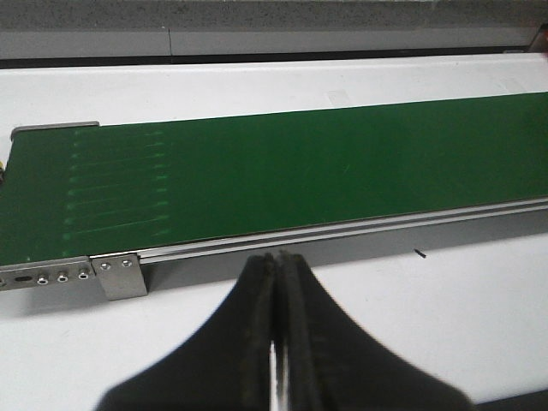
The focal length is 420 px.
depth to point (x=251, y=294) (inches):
3.7
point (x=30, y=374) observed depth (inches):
12.9
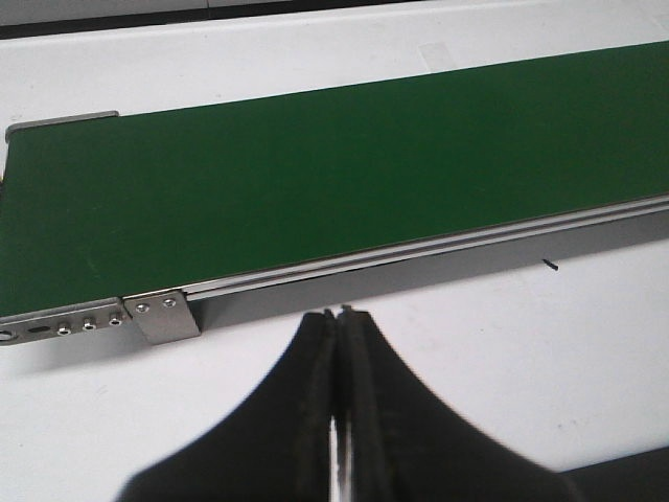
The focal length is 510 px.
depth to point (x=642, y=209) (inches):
14.3
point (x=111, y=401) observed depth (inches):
13.1
